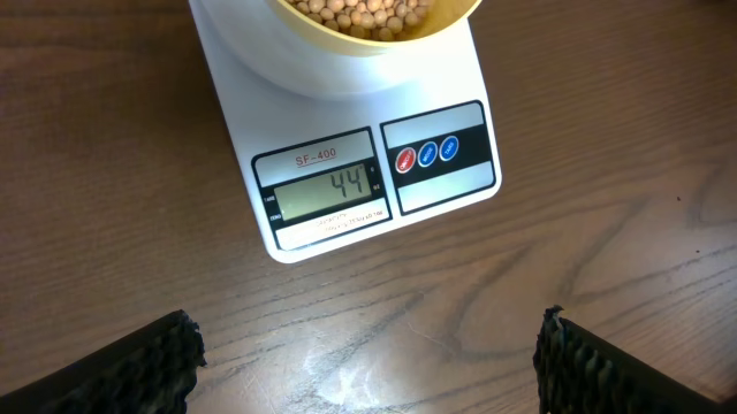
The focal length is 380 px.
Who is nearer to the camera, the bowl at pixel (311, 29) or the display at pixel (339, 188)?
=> the bowl
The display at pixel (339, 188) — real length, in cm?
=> 5.1 cm
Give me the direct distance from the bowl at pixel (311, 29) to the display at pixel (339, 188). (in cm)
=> 8.9 cm
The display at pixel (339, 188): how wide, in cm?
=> 1.8 cm
